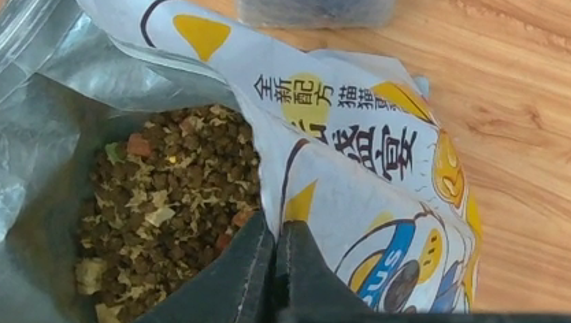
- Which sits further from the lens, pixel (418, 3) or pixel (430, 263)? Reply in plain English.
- Of pixel (430, 263) and pixel (418, 3), the more distant from the viewpoint is pixel (418, 3).
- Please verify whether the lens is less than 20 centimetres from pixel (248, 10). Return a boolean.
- false
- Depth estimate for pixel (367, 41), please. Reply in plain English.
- The camera sees pixel (367, 41) at a depth of 43 centimetres.
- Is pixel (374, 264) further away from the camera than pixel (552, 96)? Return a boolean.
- false
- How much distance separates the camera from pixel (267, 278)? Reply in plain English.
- The camera sees pixel (267, 278) at a depth of 10 centimetres.
